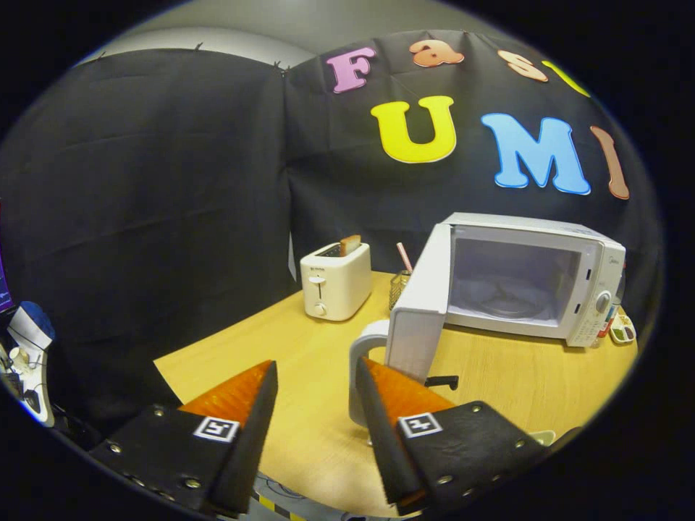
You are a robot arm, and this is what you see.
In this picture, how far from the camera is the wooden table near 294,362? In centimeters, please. 40.5 centimeters.
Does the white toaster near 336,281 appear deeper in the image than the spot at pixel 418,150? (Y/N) N.
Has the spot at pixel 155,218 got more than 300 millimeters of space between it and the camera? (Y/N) Y.
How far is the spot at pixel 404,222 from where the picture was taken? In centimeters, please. 83.1 centimeters.
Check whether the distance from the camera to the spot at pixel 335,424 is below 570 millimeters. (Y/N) Y.
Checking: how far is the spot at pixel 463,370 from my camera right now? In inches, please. 13.0 inches.
